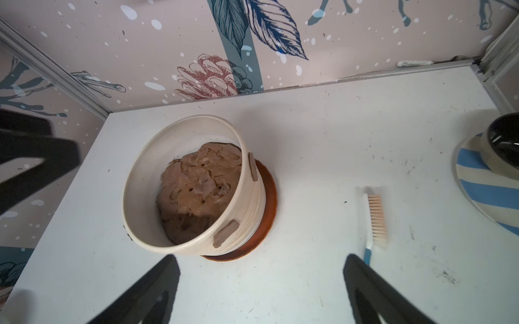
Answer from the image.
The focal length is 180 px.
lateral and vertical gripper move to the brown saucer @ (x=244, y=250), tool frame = left by 3.2 cm, down by 20.3 cm
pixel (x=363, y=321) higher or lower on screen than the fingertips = lower
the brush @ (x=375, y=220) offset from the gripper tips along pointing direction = 17.3 cm
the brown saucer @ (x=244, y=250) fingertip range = 26.6 cm
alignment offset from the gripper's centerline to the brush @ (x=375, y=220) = right by 19.4 cm, down by 13.7 cm
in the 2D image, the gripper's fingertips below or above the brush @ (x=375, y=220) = below
